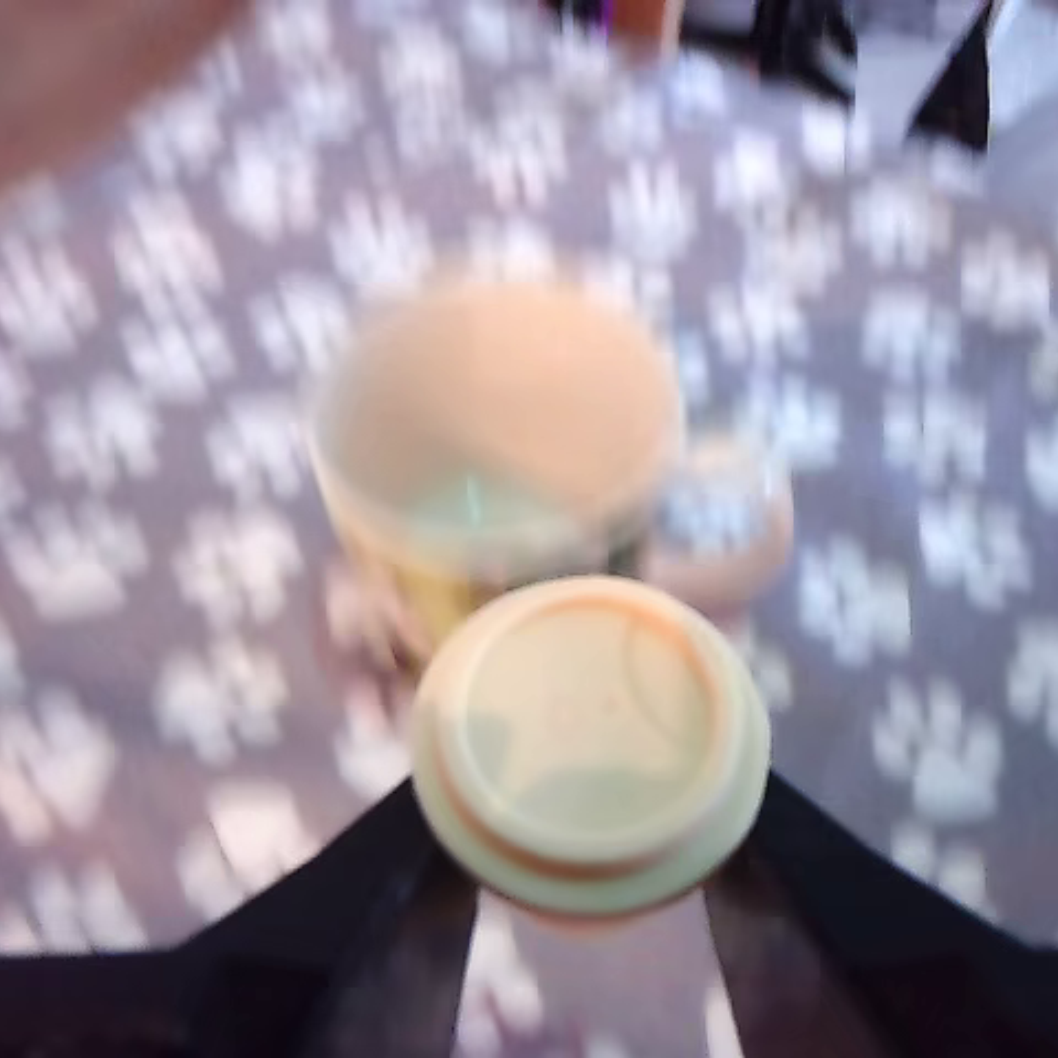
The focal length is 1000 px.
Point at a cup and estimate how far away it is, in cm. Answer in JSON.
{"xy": [589, 721], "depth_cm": 9.7}
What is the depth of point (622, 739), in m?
0.096
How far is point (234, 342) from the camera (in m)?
0.331
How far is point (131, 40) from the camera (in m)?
0.433
